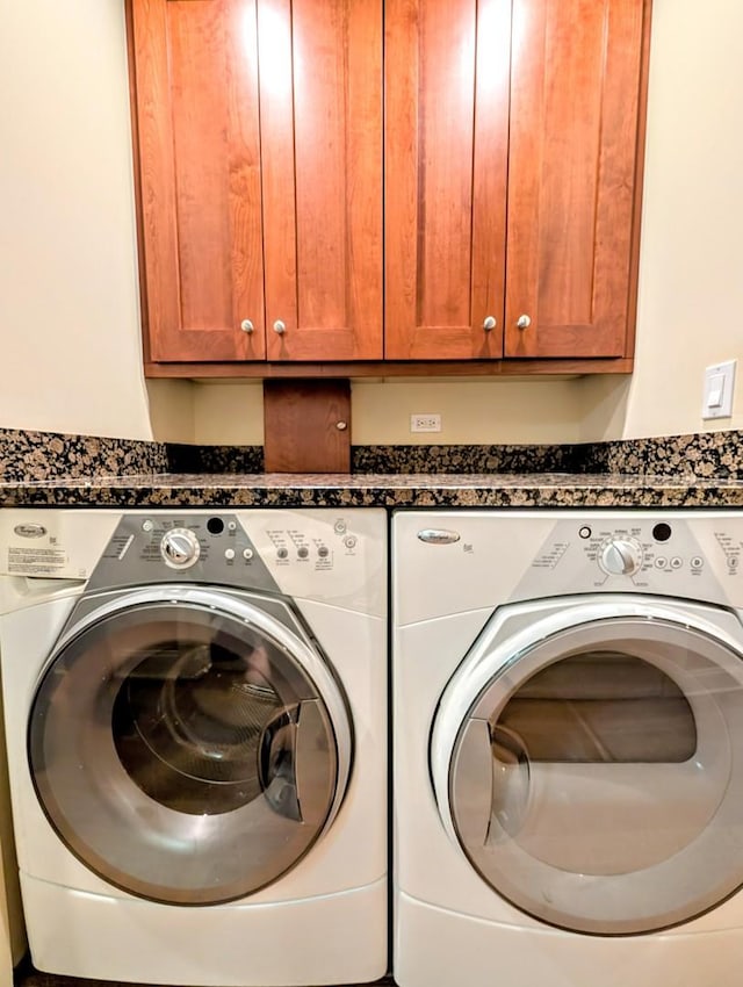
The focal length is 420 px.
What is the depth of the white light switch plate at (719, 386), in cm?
94.5
